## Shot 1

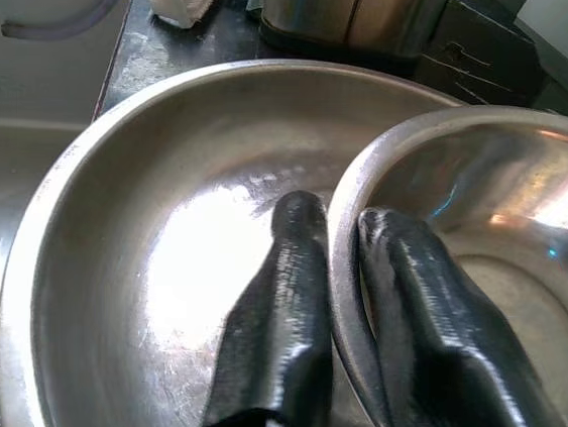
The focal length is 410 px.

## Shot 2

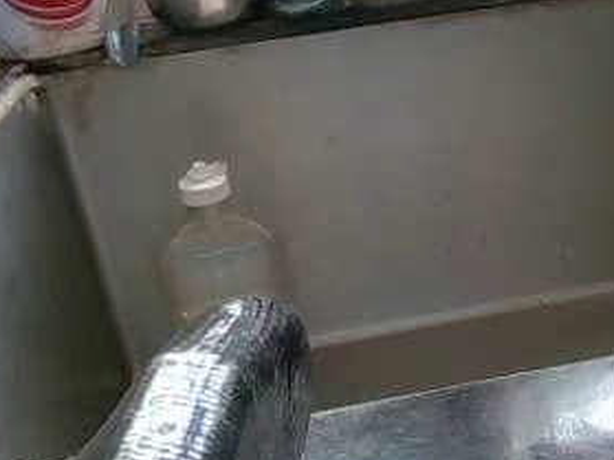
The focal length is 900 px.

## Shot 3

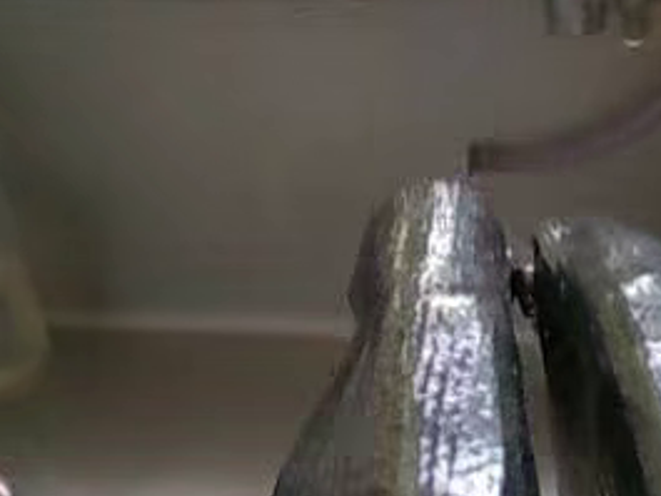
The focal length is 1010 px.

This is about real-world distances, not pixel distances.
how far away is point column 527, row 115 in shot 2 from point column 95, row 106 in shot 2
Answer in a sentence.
The 3D distance between point column 95, row 106 in shot 2 and point column 527, row 115 in shot 2 comes to 28.0 cm.
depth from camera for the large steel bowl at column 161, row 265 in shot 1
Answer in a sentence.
From the lens, the large steel bowl at column 161, row 265 in shot 1 is about 12.6 cm away.
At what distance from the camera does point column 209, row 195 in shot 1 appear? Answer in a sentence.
From where the picture was taken, point column 209, row 195 in shot 1 is about 14.9 cm away.
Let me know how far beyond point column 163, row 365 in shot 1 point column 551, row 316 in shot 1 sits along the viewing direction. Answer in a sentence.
Seen from the camera, point column 551, row 316 in shot 1 lies further off than point column 163, row 365 in shot 1 by about 2.9 cm.
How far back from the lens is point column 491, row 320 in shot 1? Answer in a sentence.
Point column 491, row 320 in shot 1 appears at a camera distance of 6.1 cm.
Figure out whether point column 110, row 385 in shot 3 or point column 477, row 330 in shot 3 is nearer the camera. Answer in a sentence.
Looking at point column 477, row 330 in shot 3 and point column 110, row 385 in shot 3, what sits nearer the lens is point column 477, row 330 in shot 3.
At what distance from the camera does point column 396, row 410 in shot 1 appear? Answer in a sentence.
The image puts point column 396, row 410 in shot 1 at a depth of 6.8 cm.
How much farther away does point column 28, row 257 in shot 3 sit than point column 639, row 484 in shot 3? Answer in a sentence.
Compared with point column 639, row 484 in shot 3, point column 28, row 257 in shot 3 is farther from the lens by 58.2 cm.
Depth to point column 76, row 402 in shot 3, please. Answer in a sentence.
The distance from the camera to point column 76, row 402 in shot 3 comes out to 59.7 cm.
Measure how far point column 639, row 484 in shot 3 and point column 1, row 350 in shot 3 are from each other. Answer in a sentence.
The actual distance between point column 639, row 484 in shot 3 and point column 1, row 350 in shot 3 is close to 57.0 cm.
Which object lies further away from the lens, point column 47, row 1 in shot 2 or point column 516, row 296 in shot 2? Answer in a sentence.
Comparing point column 516, row 296 in shot 2 and point column 47, row 1 in shot 2, the more distant object is point column 516, row 296 in shot 2.
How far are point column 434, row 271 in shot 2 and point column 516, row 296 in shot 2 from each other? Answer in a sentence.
The distance separating point column 434, row 271 in shot 2 and point column 516, row 296 in shot 2 is roughly 6.7 cm.
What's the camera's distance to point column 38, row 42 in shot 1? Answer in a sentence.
Point column 38, row 42 in shot 1 has a depth from the camera of 41.7 cm.
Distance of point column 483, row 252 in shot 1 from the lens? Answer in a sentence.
From the lens, point column 483, row 252 in shot 1 is about 14.3 cm away.
